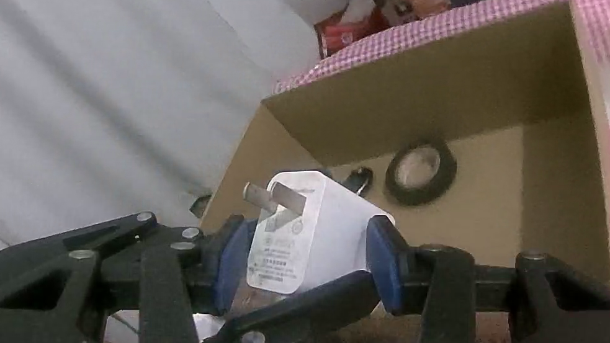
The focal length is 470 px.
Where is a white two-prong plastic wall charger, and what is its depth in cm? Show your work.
Position in the image: (311, 232)
Endpoints: (275, 293), (342, 185)
Apparent size = √((342 − 275)² + (293 − 185)²) = 127 px
Actual size ≈ 3.9 cm
Distance = focal length × actual size / apparent size = 470 × 3.9 / 127 = 14.4 cm
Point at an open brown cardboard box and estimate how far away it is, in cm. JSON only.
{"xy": [491, 90], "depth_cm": 35.9}
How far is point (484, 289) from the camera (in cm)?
8.7
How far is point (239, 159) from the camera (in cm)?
41.8
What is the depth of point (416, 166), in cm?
41.2
